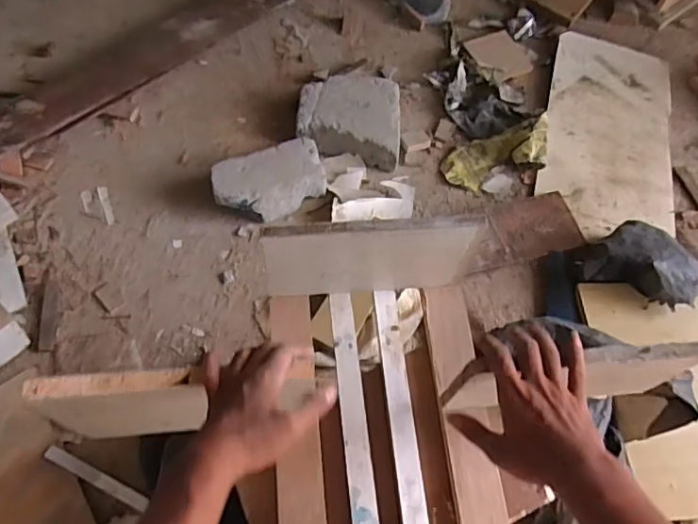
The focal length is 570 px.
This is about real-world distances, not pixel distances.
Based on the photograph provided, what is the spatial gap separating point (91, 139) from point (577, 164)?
96.2 cm

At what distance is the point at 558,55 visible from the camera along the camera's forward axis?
4.209 feet

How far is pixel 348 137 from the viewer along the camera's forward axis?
42.81 inches

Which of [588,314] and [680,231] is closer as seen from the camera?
[588,314]

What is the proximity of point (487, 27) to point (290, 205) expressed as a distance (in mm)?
681

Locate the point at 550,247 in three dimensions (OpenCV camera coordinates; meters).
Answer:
(0.367, -0.027, 1.037)

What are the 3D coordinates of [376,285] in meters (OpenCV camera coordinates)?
(0.036, 0.030, 0.740)

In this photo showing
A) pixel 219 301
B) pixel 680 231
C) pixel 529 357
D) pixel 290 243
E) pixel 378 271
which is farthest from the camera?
pixel 680 231

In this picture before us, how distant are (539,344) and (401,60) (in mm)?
897

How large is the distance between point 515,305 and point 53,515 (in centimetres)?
78.5

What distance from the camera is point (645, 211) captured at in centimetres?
111.2

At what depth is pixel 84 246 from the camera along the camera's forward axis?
1.02 metres

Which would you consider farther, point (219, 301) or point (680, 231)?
point (680, 231)

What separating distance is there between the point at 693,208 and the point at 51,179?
1.25 meters

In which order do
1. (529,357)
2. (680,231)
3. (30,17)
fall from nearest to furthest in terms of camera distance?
(529,357) < (680,231) < (30,17)

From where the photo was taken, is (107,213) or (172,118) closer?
(107,213)

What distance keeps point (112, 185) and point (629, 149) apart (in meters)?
1.04

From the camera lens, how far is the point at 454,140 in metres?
1.16

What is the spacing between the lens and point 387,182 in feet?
3.55

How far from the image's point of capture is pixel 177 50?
122.7cm

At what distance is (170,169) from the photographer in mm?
1106

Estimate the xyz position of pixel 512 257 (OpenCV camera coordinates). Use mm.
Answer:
(295, -8, 1026)

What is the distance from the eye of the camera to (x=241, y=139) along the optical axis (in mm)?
1161
